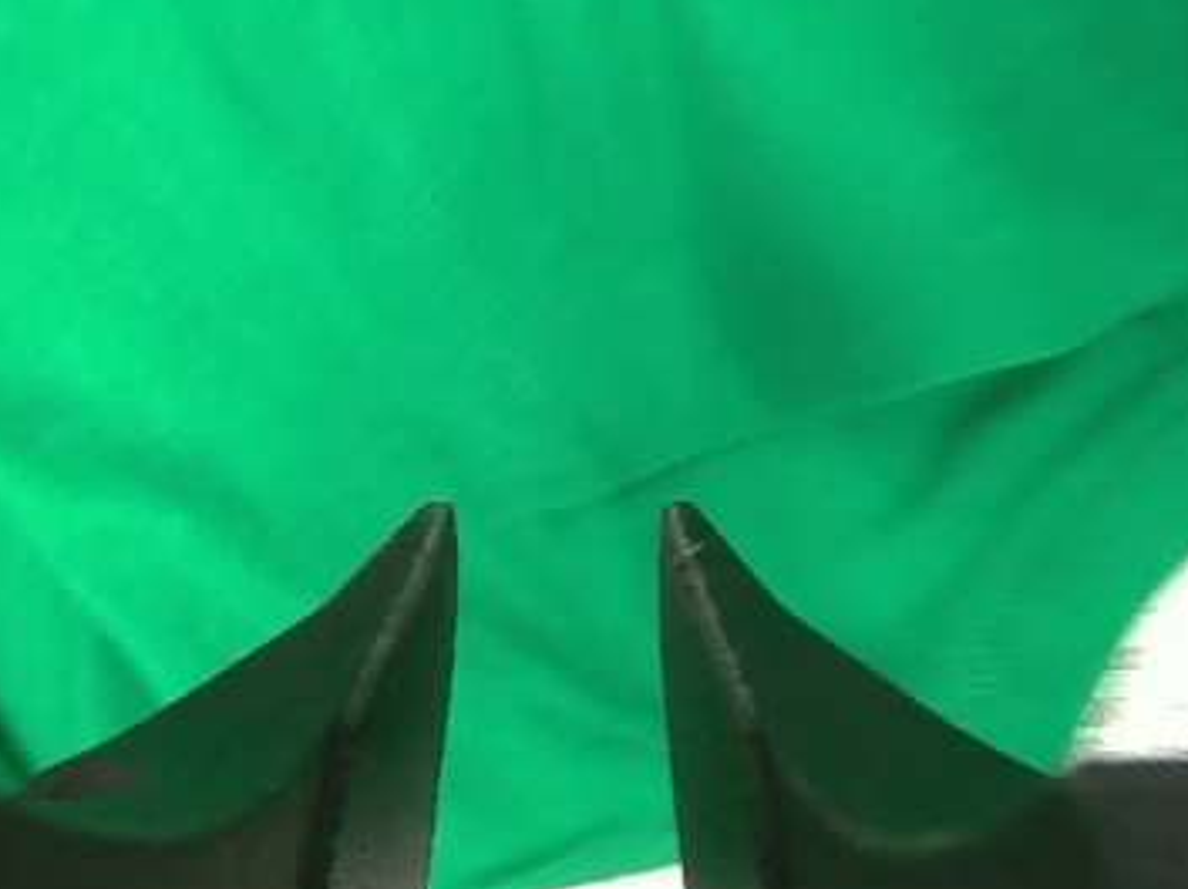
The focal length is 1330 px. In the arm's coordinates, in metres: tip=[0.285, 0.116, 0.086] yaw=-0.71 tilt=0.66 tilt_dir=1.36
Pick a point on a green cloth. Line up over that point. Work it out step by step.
Green cloth: pixel (896, 52)
Where the gripper would land: (711, 357)
Offset right in the picture ≈ 0.026 m
Offset up in the picture ≈ 0.049 m
Picture right, in the arm's axes = (cos(yaw), sin(yaw)) = (cos(-0.71), sin(-0.71)) = (0.758, -0.652)
Picture up, in the arm's axes = (-sin(yaw), cos(yaw)) = (0.652, 0.758)
Move = offset right * picture right + offset up * picture up = 0.026 * (0.758, -0.652) + 0.049 * (0.652, 0.758) = (0.052, 0.020) m
Target = tip + move = (0.285, 0.116) + (0.052, 0.020) = (0.337, 0.136) m
Length of the move = sqrt(0.052^2 + 0.020^2) = 0.056 m
Lined up to begin with (within 0.02 m)? 0.056 >= 0.02, so no
